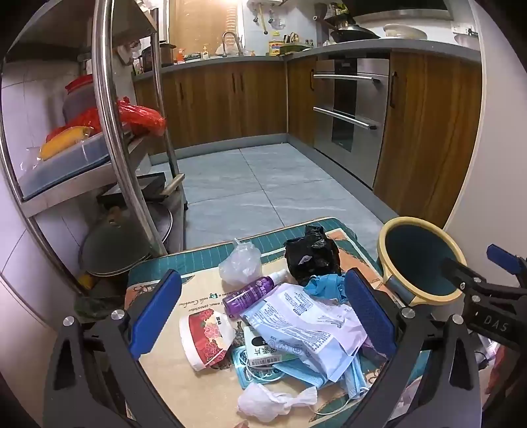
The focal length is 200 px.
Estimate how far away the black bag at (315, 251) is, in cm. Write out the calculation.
Physical span ≈ 8.9 cm
Edge pixels: (287, 261), (336, 245)
Span in the image = √((336 - 287)² + (261 - 245)²) = 52 px
Depth = focal length · physical span / span in the image = 200 · 8.9 / 52 = 34.2 cm
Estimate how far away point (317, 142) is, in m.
1.214
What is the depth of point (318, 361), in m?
0.175
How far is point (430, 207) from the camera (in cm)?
51.5
